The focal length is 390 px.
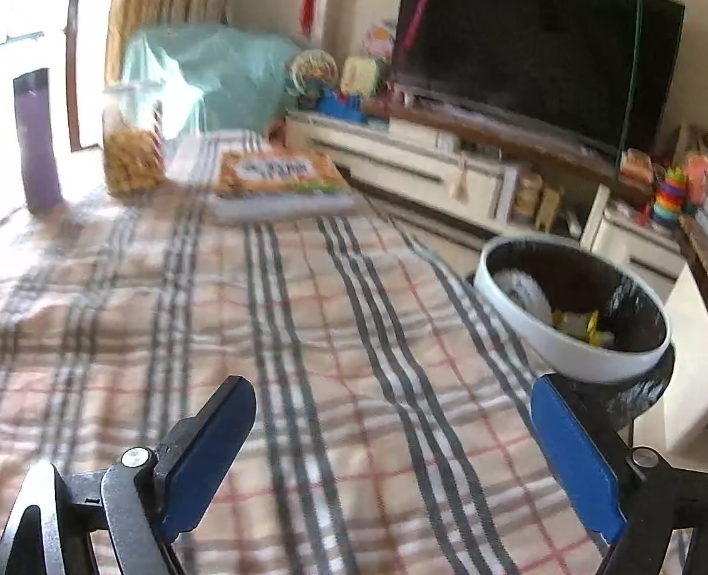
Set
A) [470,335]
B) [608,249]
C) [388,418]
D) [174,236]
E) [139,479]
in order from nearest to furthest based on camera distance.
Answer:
[139,479] < [388,418] < [470,335] < [174,236] < [608,249]

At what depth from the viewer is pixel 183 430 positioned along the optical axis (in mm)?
80

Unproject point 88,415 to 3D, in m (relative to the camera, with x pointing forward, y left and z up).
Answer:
(0.192, 0.169, -0.081)

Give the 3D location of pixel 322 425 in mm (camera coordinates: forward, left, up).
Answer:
(211, 19, -79)

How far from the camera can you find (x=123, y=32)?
1.657 meters

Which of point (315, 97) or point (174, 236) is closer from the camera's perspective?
point (174, 236)

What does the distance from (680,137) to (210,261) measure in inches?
66.13

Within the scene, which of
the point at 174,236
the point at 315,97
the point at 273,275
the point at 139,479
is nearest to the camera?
the point at 139,479

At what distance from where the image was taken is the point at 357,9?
5.695ft

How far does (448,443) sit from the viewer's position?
0.205m

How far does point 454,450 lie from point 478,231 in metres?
1.411

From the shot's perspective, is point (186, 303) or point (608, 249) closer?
point (186, 303)

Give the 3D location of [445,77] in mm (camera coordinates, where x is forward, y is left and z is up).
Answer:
(1470, -382, 912)

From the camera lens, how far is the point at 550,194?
4.284ft

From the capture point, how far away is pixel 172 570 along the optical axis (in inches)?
1.70

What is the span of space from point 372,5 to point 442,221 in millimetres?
1267

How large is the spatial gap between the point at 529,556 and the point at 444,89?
1.712 metres

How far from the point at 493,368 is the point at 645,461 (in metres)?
0.197

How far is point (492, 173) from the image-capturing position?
1356 mm

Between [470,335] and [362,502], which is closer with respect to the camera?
[362,502]

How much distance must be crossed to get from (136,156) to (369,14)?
1.851 m

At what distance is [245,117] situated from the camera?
171.2 cm

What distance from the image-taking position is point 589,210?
1.372 metres
